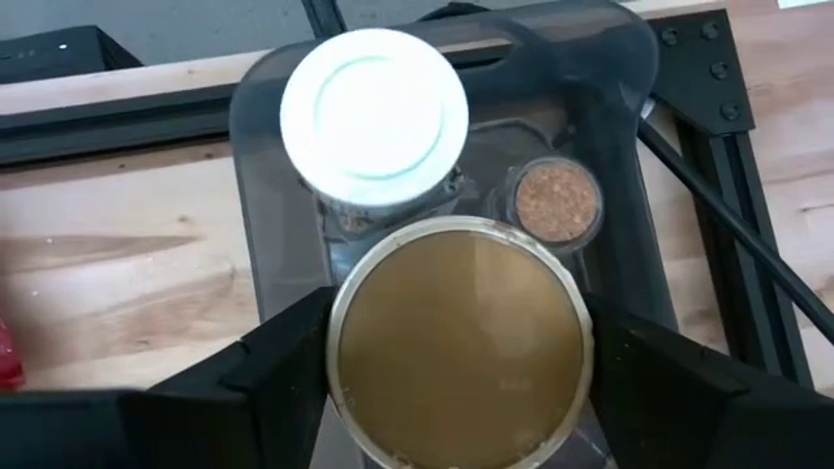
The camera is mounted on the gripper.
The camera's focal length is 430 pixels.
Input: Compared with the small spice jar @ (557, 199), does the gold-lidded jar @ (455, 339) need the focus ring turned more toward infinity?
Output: No
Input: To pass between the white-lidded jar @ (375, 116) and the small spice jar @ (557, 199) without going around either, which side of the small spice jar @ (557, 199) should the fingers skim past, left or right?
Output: Left
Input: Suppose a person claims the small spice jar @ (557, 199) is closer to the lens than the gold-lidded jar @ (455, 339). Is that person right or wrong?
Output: Wrong
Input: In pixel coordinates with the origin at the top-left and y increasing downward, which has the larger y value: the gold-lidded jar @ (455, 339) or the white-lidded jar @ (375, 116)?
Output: The gold-lidded jar
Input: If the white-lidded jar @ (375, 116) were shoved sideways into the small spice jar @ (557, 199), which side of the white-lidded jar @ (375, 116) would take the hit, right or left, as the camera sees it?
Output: Right
